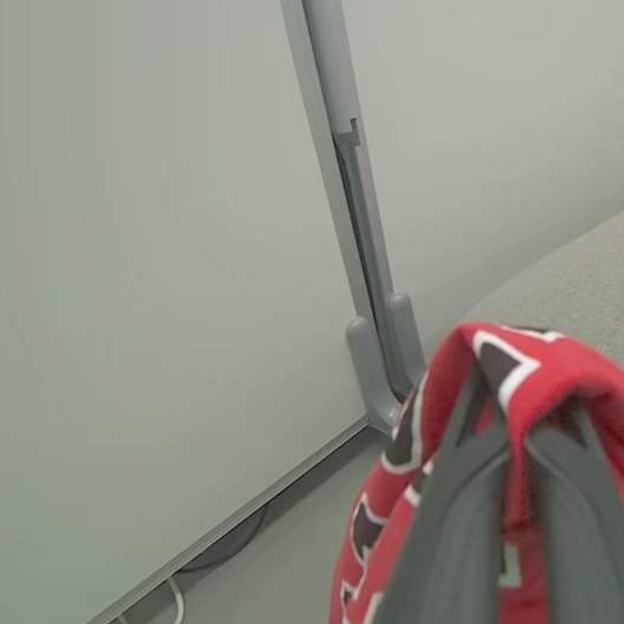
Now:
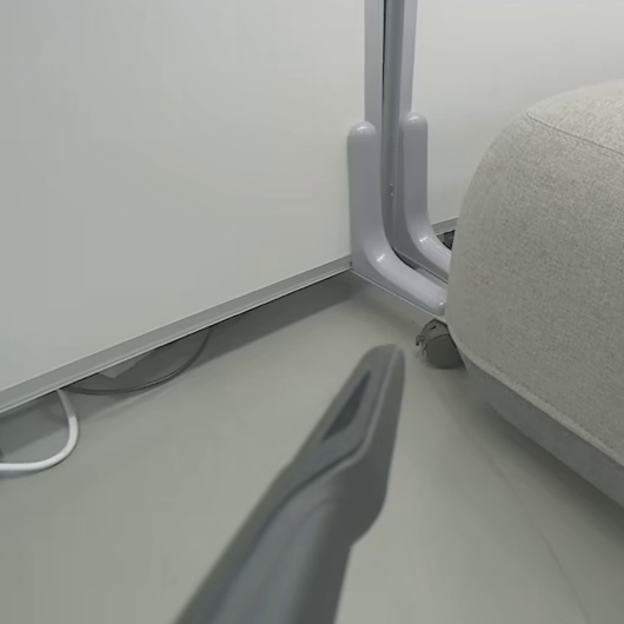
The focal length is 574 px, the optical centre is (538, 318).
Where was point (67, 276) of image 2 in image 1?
[158, 501]
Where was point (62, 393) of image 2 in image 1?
[170, 579]
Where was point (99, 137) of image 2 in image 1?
[164, 404]
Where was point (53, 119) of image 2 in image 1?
[131, 405]
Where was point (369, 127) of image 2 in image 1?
[362, 320]
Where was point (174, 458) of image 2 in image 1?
[255, 616]
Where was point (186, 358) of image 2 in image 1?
[254, 526]
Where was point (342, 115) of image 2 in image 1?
[338, 320]
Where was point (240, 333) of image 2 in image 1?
[293, 495]
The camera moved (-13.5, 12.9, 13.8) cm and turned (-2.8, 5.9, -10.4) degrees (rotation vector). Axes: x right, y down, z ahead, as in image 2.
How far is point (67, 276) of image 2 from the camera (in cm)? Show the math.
In image 1: (158, 501)
Lens distortion: too large to triangulate
Depth ≈ 46.9 cm
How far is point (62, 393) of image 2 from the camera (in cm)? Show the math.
In image 1: (170, 579)
Lens distortion: too large to triangulate
Depth ≈ 55.7 cm
